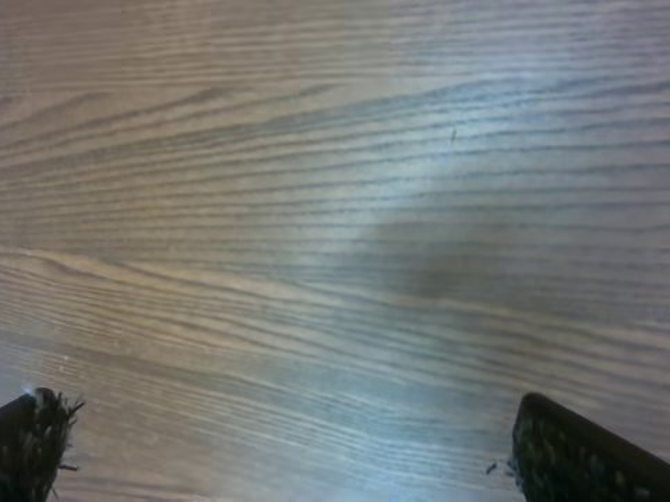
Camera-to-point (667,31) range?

0.222 metres

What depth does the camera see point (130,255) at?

0.314 metres

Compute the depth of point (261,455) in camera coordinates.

0.307 metres

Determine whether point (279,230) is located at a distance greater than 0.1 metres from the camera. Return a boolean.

true

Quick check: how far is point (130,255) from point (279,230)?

0.118 metres

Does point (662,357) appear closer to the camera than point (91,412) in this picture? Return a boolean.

true

